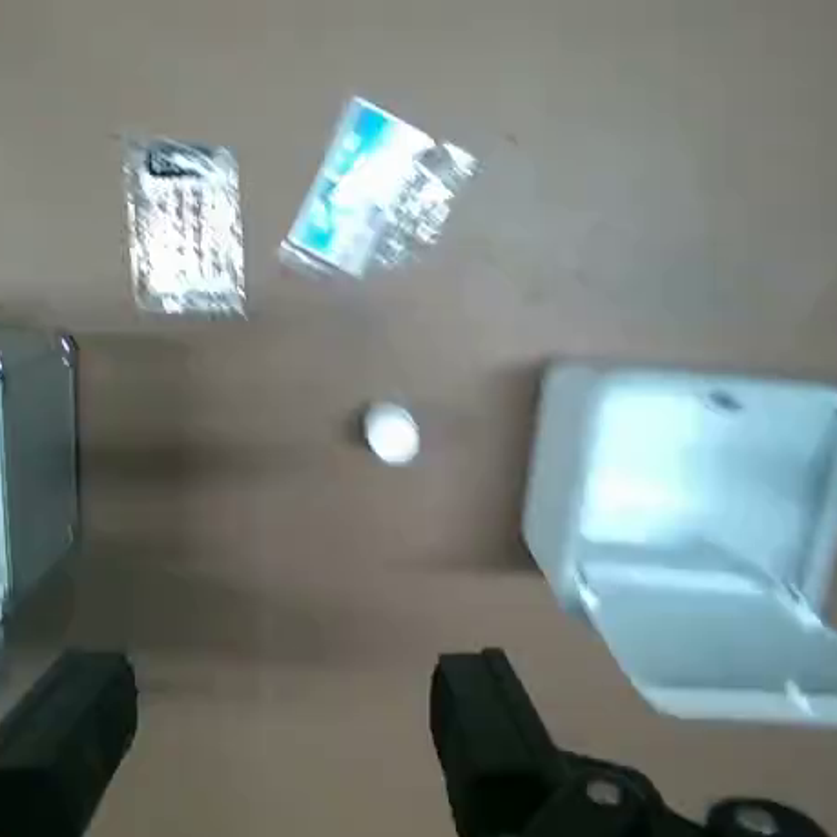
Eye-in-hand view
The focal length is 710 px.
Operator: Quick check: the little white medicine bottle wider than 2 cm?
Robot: yes
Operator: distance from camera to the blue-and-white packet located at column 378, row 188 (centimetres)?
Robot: 47.4 cm
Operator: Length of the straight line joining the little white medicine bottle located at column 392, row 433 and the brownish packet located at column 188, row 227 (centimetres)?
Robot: 19.9 cm
